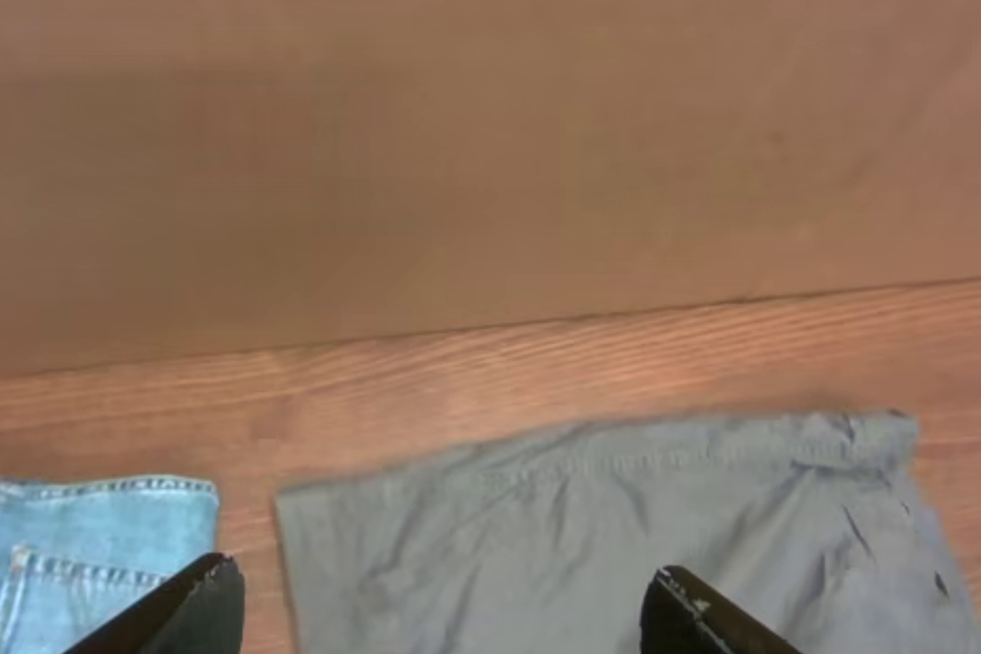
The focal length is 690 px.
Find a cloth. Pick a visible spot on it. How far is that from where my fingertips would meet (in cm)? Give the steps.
Where the fingertips would meet: pixel (440, 591), depth ≈ 9.5 cm
Cloth: pixel (475, 558), depth ≈ 51.8 cm
Forward = object depth - fingertip depth = 51.8 - 9.5 = 42.3 cm
Right of the fingertips ≈ 2.2 cm
Down from the fingertips ≈ 12.5 cm
Straight-line distance = √(forward² + right² + down²) = √(42.3² + 2.2² + 12.5²) = 44.2 cm
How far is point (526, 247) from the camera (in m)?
0.51
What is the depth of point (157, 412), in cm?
54.8
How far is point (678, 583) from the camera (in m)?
0.08
